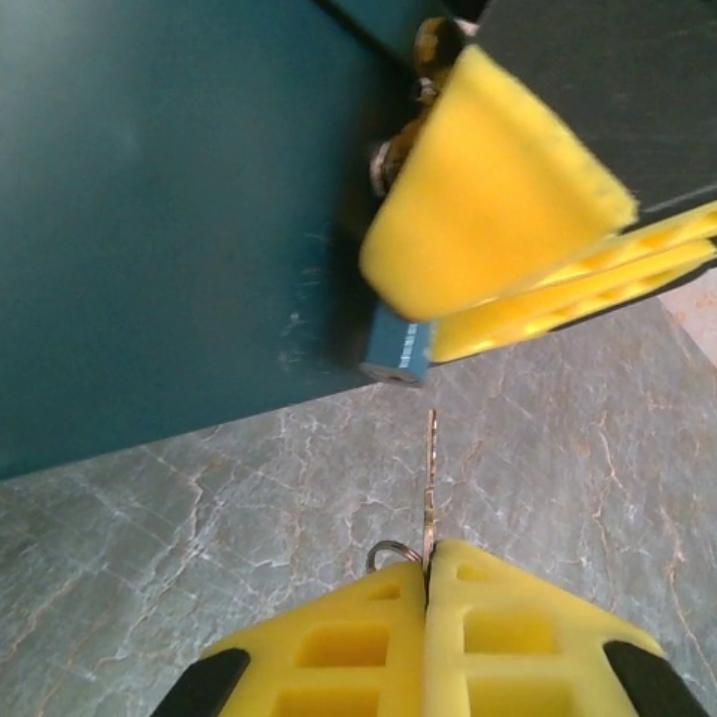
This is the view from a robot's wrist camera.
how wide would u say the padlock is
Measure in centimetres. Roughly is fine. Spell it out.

one centimetre

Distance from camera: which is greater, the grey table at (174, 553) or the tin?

the grey table

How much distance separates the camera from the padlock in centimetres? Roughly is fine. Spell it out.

nine centimetres

